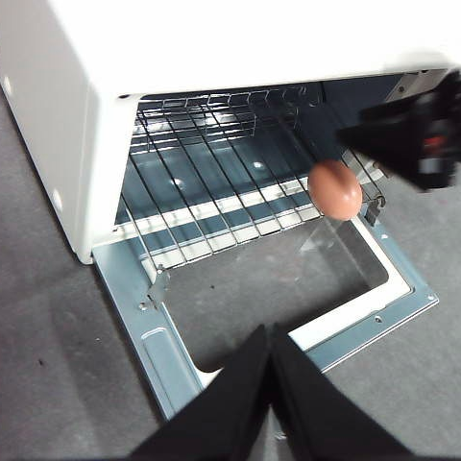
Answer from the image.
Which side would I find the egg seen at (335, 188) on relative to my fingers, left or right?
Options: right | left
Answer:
right
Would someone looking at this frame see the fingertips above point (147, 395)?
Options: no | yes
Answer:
yes
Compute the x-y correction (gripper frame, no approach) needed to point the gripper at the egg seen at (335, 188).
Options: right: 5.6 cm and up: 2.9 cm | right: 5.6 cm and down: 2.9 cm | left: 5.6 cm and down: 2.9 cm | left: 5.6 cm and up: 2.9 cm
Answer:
right: 5.6 cm and down: 2.9 cm
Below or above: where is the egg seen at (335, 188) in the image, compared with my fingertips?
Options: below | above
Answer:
above
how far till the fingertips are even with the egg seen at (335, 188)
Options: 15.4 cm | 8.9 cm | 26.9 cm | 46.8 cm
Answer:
26.9 cm
